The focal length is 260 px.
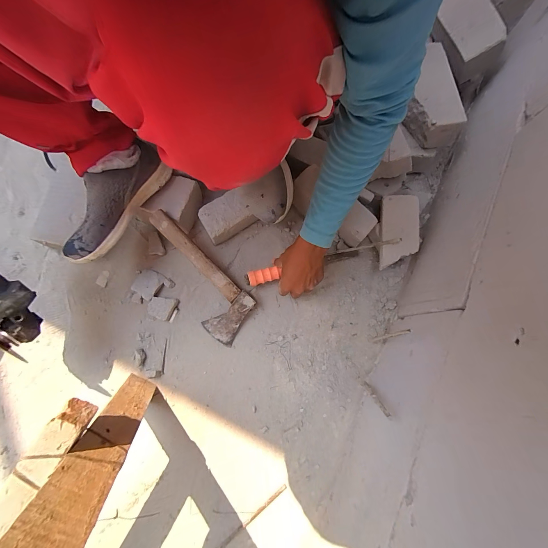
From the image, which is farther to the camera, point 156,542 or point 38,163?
point 38,163

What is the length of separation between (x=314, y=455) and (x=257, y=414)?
0.450 ft

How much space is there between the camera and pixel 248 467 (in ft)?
1.75

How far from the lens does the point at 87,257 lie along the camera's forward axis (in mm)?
472

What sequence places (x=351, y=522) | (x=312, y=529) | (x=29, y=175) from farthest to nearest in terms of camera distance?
1. (x=29, y=175)
2. (x=312, y=529)
3. (x=351, y=522)

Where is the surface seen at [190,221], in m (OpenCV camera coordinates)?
(-0.199, -0.125, 0.629)

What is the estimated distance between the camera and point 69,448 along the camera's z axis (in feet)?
0.96

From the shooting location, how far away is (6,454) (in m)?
0.53

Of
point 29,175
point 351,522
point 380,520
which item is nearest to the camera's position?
point 380,520

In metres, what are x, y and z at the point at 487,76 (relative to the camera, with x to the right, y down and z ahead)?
(0.518, -0.480, 0.637)

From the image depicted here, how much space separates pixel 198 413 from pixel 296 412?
0.684ft

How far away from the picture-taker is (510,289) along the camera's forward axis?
0.935ft

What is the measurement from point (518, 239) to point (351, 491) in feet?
1.42

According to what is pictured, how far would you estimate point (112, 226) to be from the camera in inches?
19.32

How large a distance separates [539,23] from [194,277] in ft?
2.75

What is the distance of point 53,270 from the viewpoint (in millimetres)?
621

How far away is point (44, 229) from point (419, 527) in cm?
77.9

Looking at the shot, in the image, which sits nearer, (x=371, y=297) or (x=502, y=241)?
(x=502, y=241)

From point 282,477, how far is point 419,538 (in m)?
0.32

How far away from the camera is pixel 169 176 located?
574 mm

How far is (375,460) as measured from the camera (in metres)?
0.39

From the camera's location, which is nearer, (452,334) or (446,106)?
(452,334)

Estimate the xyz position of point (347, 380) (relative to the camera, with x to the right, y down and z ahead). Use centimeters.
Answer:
(15.4, 22.3, 55.0)
